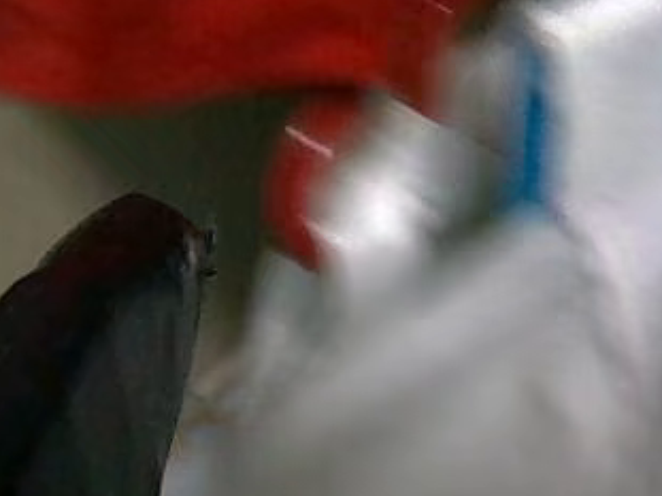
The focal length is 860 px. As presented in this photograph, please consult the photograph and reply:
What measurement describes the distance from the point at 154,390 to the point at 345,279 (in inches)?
3.24

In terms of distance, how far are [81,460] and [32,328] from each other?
0.036 feet

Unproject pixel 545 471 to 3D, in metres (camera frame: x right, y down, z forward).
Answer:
(0.034, 0.035, 0.135)

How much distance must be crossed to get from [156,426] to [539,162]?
89mm

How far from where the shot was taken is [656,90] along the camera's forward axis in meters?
0.147

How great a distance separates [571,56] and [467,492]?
0.077 meters

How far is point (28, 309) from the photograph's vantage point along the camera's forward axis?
0.074m

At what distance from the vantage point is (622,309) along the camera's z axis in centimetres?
12.8

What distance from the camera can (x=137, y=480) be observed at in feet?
0.270

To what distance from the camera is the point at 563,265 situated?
0.135 meters

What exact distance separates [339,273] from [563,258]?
1.83 inches

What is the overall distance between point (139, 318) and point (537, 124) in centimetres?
9.3

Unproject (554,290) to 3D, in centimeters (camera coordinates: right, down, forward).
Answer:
(3.5, 0.7, 13.4)

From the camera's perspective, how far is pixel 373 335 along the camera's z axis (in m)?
0.157

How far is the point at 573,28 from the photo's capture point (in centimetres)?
14.7

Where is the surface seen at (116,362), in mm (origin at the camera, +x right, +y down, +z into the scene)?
(-18, 10, 76)

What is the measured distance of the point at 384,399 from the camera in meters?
0.152

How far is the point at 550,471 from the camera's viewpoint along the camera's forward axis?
0.440ft
